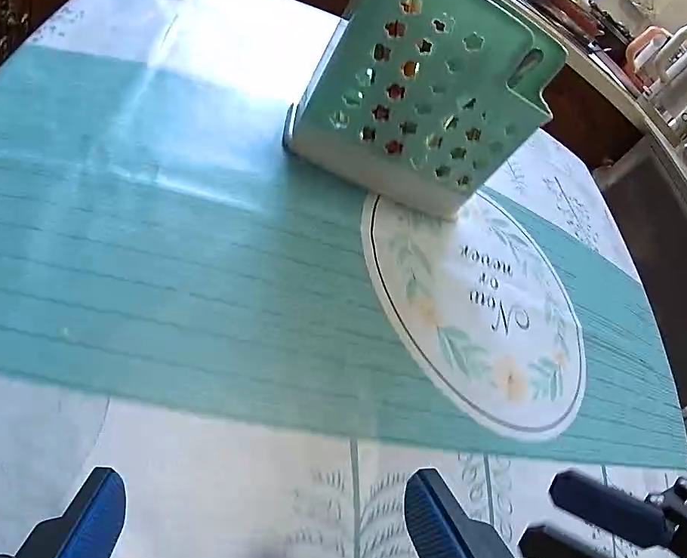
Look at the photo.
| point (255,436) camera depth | 17.5 centimeters. |
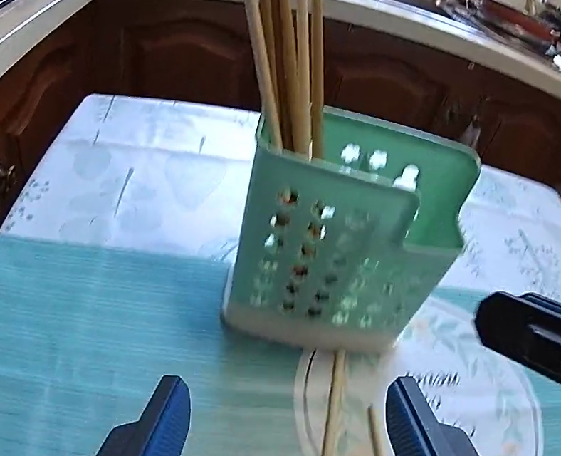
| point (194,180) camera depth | 41.1 centimeters. |
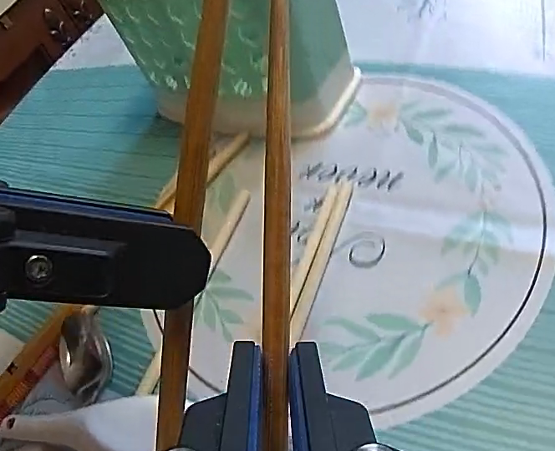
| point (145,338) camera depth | 27.5 centimeters. |
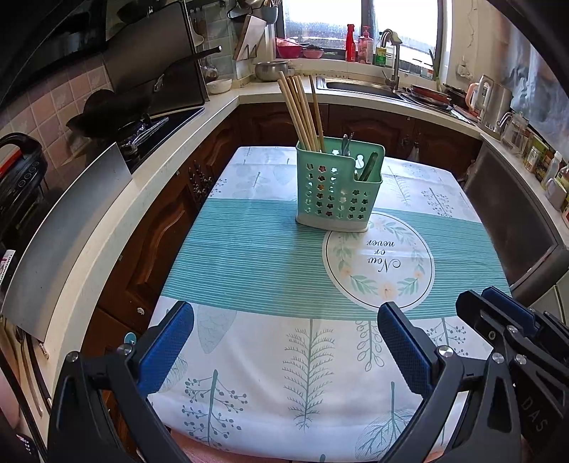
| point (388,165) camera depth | 53.2 centimeters. |
